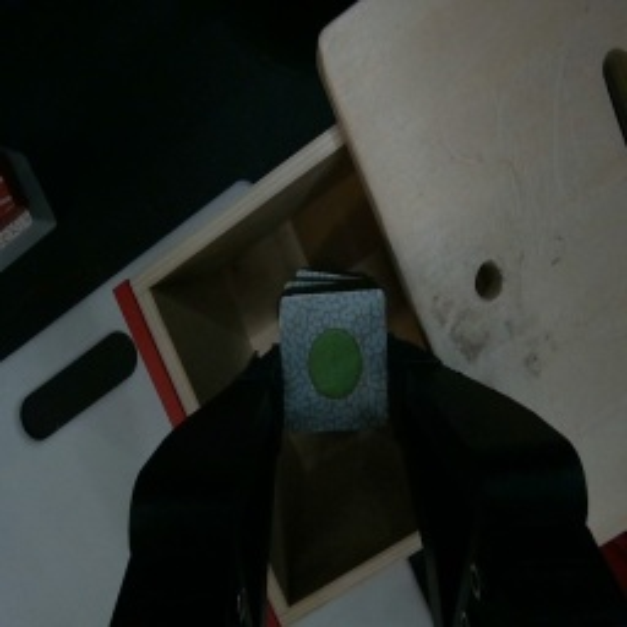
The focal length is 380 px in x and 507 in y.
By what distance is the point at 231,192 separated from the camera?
8.57 inches

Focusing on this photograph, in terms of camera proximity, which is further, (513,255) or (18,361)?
(18,361)

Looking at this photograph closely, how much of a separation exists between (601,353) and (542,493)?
0.068 metres

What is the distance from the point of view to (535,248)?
0.115 meters

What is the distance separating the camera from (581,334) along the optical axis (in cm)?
11.7

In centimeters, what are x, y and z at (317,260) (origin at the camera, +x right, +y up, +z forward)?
(0.1, 2.3, 21.8)

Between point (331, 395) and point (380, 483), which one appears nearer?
point (331, 395)

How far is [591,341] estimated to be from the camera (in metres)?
0.117

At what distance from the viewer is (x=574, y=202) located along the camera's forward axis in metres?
0.114

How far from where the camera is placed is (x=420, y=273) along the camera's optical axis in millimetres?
116

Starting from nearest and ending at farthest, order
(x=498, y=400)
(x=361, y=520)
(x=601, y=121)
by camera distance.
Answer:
1. (x=498, y=400)
2. (x=601, y=121)
3. (x=361, y=520)

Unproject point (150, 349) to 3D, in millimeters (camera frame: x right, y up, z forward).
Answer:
(-59, -9, 136)

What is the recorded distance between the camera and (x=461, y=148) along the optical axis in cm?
11.3

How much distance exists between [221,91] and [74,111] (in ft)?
0.284

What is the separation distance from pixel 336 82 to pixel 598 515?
0.132 meters

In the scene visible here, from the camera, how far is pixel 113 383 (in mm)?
233

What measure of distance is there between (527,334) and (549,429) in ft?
0.145

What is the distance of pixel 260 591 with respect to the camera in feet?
0.326

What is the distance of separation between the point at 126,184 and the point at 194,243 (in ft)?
0.401

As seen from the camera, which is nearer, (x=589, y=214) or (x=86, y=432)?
(x=589, y=214)

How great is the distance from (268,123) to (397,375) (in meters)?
0.150

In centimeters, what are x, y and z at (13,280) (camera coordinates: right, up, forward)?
(-18.3, 1.5, 22.9)

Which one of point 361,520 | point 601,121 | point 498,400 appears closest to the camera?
point 498,400
